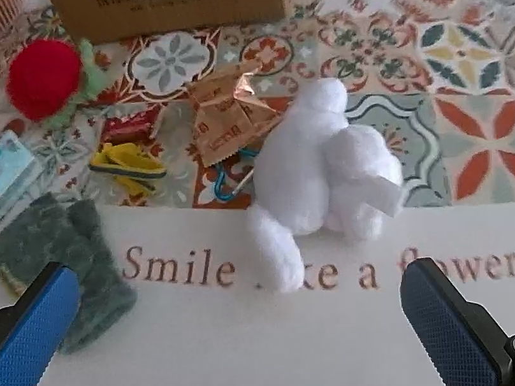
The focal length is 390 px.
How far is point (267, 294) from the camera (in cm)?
23.5
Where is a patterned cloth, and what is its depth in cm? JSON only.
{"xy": [500, 89], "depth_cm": 28.5}
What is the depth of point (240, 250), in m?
0.25
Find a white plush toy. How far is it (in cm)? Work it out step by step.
Position in the image: (330, 172)
Edges: (248, 224), (380, 134)
Size in pixels = √((380 − 248)² + (224 − 134)²) = 160 px
True size ≈ 9.1 cm
Depth = focal length × true size ÷ size in pixels = 390 × 9.1 ÷ 160 = 22.2 cm
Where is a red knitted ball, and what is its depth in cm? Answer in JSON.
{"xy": [43, 78], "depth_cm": 30.7}
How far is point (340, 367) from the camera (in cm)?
20.2
